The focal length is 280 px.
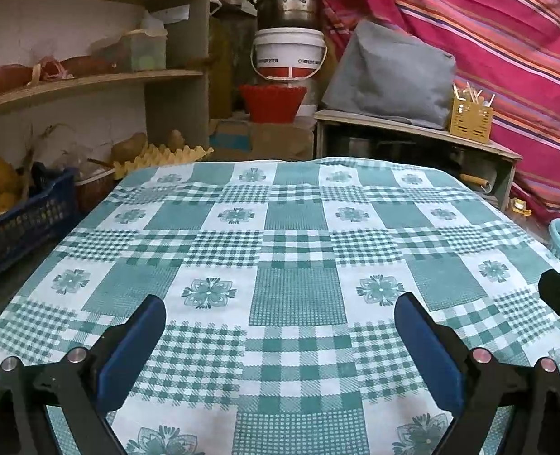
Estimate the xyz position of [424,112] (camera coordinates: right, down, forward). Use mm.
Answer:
(508, -399, 827)

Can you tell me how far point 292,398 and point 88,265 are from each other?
0.257m

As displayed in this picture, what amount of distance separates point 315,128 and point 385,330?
0.804 metres

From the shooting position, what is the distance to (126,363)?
7.2 centimetres

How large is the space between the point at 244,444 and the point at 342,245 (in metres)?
0.238

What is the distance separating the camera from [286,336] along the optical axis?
20.4cm

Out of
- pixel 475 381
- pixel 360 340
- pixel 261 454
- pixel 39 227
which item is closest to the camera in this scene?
pixel 475 381

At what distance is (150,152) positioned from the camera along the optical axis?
32.79 inches

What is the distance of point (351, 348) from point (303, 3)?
114.0 centimetres

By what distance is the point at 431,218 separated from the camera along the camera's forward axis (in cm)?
37.9

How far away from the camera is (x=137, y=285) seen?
243 millimetres

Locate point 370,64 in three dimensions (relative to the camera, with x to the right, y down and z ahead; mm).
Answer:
(325, -577, 833)

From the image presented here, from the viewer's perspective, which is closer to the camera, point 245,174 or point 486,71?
point 245,174

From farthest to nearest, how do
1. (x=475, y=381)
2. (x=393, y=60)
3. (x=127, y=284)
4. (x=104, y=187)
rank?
(x=393, y=60) → (x=104, y=187) → (x=127, y=284) → (x=475, y=381)

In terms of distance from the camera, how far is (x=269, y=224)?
0.357 metres

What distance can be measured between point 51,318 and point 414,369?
12.27 inches

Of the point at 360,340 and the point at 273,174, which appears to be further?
the point at 273,174

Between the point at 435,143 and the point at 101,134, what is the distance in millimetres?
1251

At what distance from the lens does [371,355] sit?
0.606 ft

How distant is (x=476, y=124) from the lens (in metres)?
0.729

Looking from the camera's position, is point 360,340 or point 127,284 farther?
point 127,284

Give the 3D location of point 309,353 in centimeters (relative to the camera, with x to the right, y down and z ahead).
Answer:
(2.2, 9.2, 18.9)

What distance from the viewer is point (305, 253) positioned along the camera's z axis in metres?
0.302
